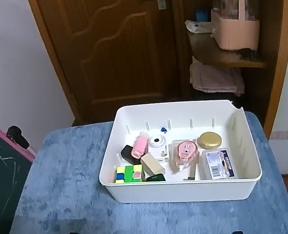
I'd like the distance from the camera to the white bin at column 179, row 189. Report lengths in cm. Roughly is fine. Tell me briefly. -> The camera is 40 centimetres from the white bin at column 179, row 189.
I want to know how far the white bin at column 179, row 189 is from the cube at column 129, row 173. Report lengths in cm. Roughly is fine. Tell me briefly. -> I get 11 centimetres.
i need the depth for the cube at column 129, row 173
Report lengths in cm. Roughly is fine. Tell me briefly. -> Estimated at 46 centimetres.
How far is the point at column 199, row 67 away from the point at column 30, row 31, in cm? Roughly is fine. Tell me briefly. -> Around 105 centimetres, point to point.
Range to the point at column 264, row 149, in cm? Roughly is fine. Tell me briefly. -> The depth is 51 centimetres.
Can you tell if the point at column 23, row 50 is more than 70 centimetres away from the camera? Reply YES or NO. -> YES
